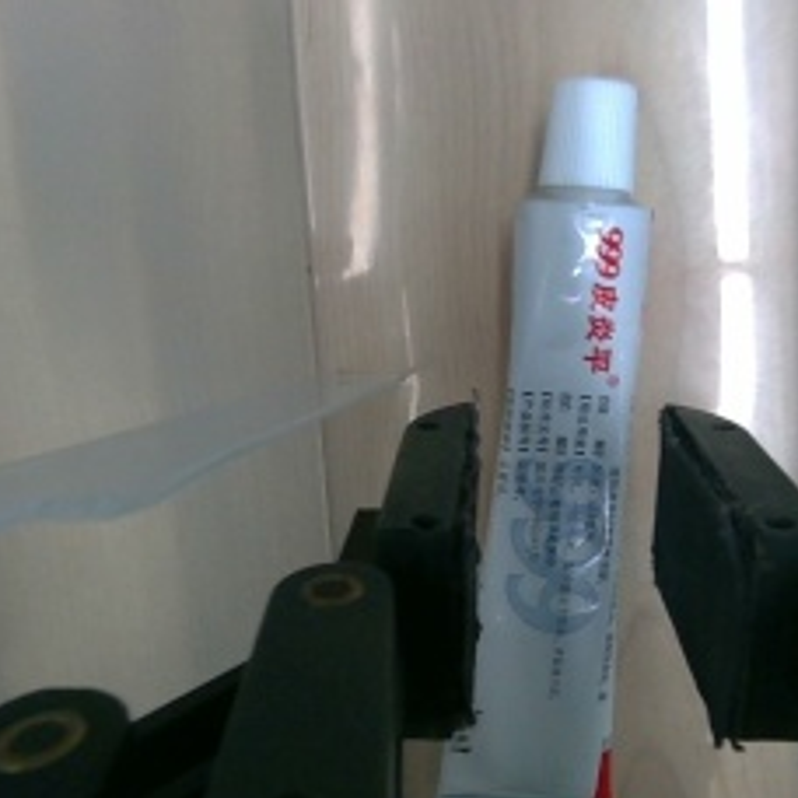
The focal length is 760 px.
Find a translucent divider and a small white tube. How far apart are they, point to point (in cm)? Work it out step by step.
Translucent divider: at (113, 474), depth ≈ 14.5 cm
Small white tube: at (568, 421), depth ≈ 9.5 cm
Offset in the image plane ≈ 8.3 cm
Depth offset = 14.5 − 9.5 = 5.0 cm
Straight-line distance = √(offset in the image plane² + depth offset²) = √(8.3² + 5.0²) = 9.7 cm
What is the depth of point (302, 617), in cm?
6.5
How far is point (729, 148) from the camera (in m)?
0.13
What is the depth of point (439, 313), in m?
0.14
